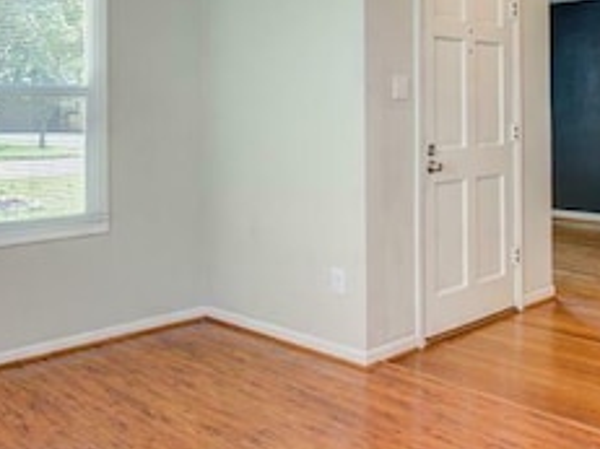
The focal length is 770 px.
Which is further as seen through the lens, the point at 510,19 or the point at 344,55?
the point at 510,19

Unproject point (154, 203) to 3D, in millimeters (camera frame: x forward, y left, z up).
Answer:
(4366, 831, 138)

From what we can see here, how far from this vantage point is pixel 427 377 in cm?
372

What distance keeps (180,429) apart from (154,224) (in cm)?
152

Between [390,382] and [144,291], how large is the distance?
1.52m

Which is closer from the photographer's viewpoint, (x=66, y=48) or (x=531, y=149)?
(x=66, y=48)

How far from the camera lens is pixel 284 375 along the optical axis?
374 centimetres

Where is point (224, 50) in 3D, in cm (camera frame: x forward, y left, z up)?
(430, 44, 101)

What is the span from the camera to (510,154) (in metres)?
4.61

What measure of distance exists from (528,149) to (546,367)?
1.46 metres

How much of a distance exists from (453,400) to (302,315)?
0.96m

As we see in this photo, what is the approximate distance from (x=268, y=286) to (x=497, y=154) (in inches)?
60.3

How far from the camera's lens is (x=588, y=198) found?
832cm

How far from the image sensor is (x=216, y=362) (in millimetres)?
3910

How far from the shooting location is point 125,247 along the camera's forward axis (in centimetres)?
426

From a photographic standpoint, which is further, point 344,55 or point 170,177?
point 170,177

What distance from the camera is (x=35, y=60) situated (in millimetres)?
3739

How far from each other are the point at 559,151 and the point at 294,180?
5.23 meters

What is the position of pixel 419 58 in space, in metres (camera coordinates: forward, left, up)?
(3.88, -0.61, 0.87)

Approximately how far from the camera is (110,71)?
4025 mm

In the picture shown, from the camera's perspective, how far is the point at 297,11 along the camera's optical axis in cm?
387
